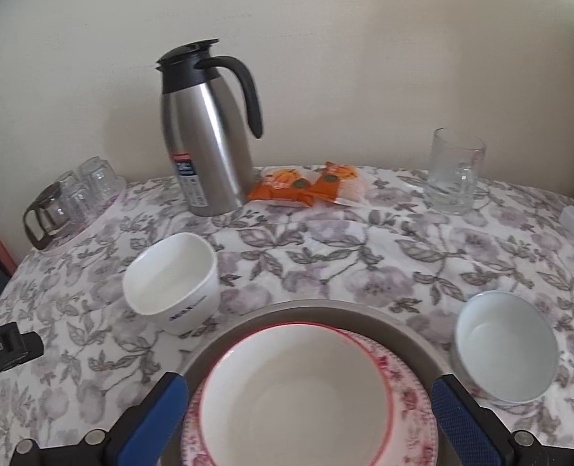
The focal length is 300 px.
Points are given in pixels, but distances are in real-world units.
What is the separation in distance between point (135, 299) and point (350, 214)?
0.30 m

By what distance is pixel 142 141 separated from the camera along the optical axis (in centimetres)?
61.1

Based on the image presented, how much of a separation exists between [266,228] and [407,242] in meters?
0.19

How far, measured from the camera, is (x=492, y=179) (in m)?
0.51

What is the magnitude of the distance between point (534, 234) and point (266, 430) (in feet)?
1.54

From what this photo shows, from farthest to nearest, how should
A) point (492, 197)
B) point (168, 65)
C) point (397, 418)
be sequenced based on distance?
point (492, 197) → point (168, 65) → point (397, 418)

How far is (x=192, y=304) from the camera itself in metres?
0.28

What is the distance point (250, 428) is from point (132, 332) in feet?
0.71

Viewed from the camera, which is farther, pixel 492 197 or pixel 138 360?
pixel 492 197

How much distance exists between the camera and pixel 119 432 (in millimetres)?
61

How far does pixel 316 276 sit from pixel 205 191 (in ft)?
0.74

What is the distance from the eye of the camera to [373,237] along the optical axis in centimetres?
37.0

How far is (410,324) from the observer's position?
274 mm

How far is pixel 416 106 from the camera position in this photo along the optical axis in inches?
18.55

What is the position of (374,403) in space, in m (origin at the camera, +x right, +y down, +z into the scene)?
(0.053, 0.102, 0.151)

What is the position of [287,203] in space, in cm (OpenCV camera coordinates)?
(0.1, -4.6, 45.7)

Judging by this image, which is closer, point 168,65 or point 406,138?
point 168,65

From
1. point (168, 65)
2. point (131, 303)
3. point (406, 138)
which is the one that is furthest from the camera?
point (406, 138)

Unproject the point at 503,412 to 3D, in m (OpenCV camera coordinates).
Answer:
(0.202, 0.156, 0.178)

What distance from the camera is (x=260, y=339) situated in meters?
0.19

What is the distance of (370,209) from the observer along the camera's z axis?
416 mm

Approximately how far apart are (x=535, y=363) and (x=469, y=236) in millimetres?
205

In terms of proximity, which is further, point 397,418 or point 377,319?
point 377,319
